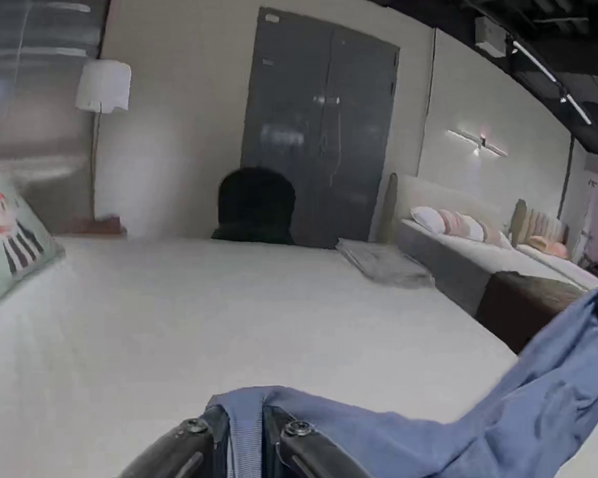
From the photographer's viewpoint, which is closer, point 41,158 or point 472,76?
point 41,158

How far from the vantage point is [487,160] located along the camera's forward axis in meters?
3.28

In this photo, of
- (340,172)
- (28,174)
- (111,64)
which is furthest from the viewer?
(340,172)

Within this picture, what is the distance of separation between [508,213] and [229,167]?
3.83 metres

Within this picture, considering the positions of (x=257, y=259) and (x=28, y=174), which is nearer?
(x=257, y=259)

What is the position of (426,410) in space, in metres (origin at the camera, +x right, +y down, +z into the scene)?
(0.251, 0.304, 0.453)

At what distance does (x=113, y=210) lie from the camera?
89.08 inches

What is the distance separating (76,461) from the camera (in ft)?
0.72

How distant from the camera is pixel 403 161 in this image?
118.13 inches

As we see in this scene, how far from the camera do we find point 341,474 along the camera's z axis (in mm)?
60

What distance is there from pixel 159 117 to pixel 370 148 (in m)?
1.99

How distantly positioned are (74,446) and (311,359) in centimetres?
45.3

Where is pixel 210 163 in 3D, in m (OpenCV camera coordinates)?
(-0.755, -0.686, 2.467)

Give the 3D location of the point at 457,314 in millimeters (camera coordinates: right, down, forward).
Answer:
(545, 234, 893)

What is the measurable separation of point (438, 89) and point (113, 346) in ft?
11.83

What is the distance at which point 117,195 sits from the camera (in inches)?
88.12

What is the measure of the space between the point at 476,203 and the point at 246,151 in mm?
2684

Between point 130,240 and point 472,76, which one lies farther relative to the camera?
point 472,76

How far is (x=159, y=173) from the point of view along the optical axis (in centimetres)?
233.0

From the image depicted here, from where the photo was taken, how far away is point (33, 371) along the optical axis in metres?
0.33

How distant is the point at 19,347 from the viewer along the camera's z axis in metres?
0.36

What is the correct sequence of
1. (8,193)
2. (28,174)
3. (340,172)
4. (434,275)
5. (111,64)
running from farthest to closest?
(340,172) → (434,275) → (111,64) → (28,174) → (8,193)

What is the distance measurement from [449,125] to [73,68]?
142.30 inches
